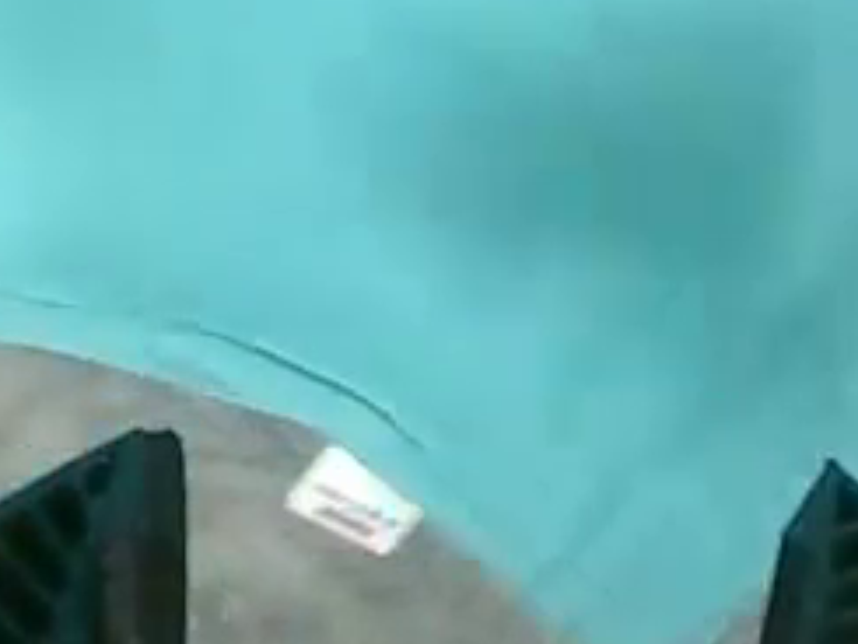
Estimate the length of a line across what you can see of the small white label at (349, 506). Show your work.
Actual span: about 1.5 cm
Edge pixels: (306, 472), (397, 543)
Apparent span = sqrt((397 - 306)^2 + (543 - 472)^2) = 115 px
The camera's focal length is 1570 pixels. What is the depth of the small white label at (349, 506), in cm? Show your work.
Distance = focal length * actual span / apparent span = 1570 * 1.5 / 115 = 20.5 cm
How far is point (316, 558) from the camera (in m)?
0.20
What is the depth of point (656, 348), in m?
0.19
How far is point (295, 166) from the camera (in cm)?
17.6
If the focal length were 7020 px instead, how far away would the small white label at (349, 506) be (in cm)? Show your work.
Distance = focal length * actual span / apparent span = 7020 * 1.5 / 115 = 91.6 cm
